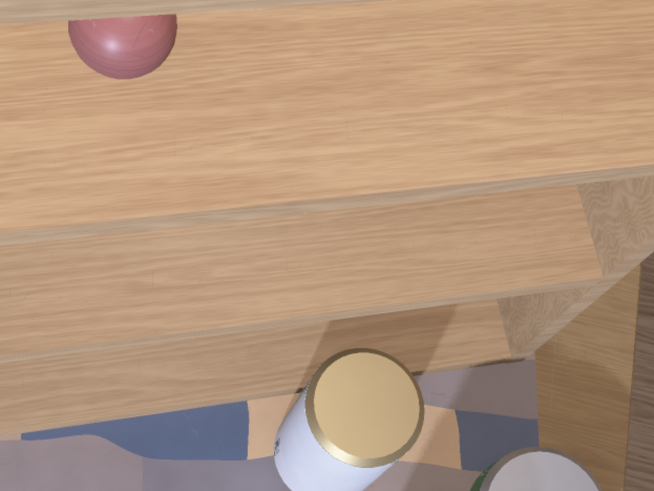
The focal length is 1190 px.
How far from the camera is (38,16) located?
12.14 inches

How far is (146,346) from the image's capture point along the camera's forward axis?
29.11 inches

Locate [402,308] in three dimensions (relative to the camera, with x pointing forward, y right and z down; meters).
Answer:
(0.626, 0.040, 0.033)

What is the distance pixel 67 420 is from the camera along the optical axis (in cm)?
71.3

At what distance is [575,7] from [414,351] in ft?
1.01

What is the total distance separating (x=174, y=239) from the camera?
60.7 centimetres

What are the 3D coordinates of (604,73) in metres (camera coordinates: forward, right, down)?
(0.510, 0.119, -0.074)

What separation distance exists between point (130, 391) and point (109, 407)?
1.6 cm

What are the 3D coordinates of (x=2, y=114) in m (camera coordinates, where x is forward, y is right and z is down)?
(0.450, -0.123, -0.050)

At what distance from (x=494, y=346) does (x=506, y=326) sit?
1.5cm

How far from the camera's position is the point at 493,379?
78.9cm

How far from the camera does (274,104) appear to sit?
0.47 m

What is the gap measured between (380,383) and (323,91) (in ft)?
0.70

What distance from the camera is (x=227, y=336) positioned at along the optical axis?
752 millimetres

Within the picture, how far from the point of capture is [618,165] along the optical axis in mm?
494

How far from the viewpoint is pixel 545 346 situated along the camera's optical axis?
806 millimetres
